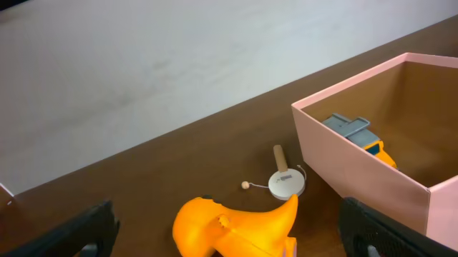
Prompt: Starting above the truck @ (355, 131), does the gripper need to move left in the image to reach the orange toy @ (236, 225)?
(A) no
(B) yes
Response: B

Prompt: If y counts upward from the bottom of the image, does max(y of the white disc @ (287, 183), y of the truck @ (355, 131)) equal the y of the white disc @ (287, 183)?
(A) yes
(B) no
Response: B

Prompt: With the origin at the truck @ (355, 131) and x increasing to the right in the image, is the orange toy @ (236, 225)'s x coordinate positive or negative?
(A) positive
(B) negative
Response: B

Prompt: If a loop walks image rows from top to bottom, which of the white disc @ (287, 183) or the orange toy @ (236, 225) does it hit last?
(A) the white disc
(B) the orange toy
Response: B

